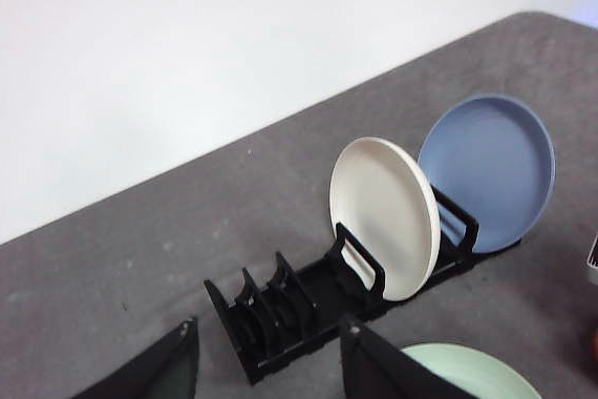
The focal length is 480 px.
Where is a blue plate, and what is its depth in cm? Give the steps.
Position in the image: (489, 166)
Opposite edges: (456, 104), (532, 226)
Apparent span = √((532 − 456)² + (226 − 104)²) = 144 px
Physical span ≈ 18.4 cm
Distance from the camera = focal length × physical span ÷ apparent span = 480 × 18.4 ÷ 144 = 61.3 cm
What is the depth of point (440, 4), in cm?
95.3
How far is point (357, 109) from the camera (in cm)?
93.0
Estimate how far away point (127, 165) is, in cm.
88.1
